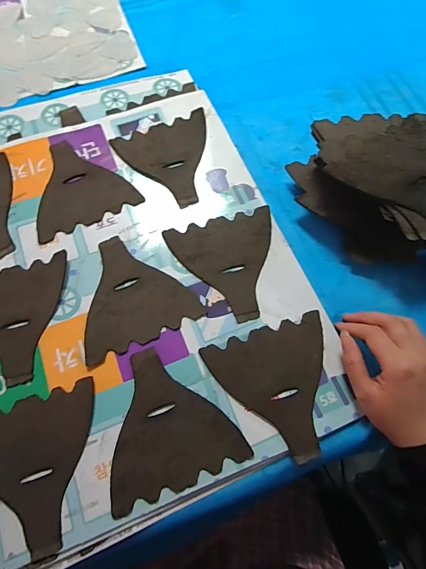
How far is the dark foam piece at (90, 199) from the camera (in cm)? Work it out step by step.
Endpoints: (40, 201), (144, 201)
Physical size: about 13.3 cm
Size in the image = 144 - 40 = 104 px
Focal length: about 350 px
Distance from the camera = focal length * physical size / size in the image = 350 * 13.3 / 104 = 44.8 cm
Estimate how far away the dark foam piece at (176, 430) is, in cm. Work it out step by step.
Endpoints: (152, 348), (152, 504)
Physical size: about 15.3 cm
Size in the image = 504 - 348 = 156 px
Distance from the camera = focal length * physical size / size in the image = 350 * 15.3 / 156 = 34.3 cm
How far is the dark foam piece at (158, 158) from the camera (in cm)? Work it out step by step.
Endpoints: (180, 117), (180, 208)
Physical size: about 11.9 cm
Size in the image = 208 - 117 = 91 px
Distance from the camera = focal length * physical size / size in the image = 350 * 11.9 / 91 = 45.8 cm
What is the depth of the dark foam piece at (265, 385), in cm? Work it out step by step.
Endpoints: (304, 313), (303, 462)
Physical size: about 15.1 cm
Size in the image = sqrt((304 - 303)^2 + (462 - 313)^2) = 149 px
Distance from the camera = focal length * physical size / size in the image = 350 * 15.1 / 149 = 35.5 cm
